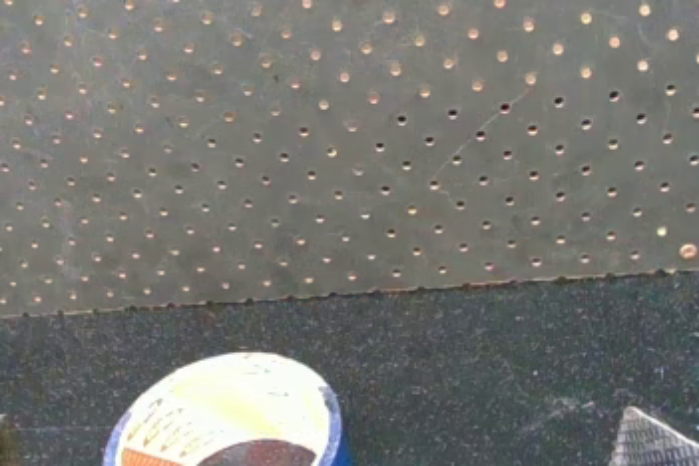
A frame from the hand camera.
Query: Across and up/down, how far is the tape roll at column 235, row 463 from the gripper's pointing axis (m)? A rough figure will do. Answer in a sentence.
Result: The sideways and vertical offset from the gripper's axis to the tape roll at column 235, row 463 is 0.04 m to the left and 0.16 m down.
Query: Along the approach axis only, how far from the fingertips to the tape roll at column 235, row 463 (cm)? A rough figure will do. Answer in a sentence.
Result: Along where the gripper points, the separation between its tips and the tape roll at column 235, row 463 is 13 cm.
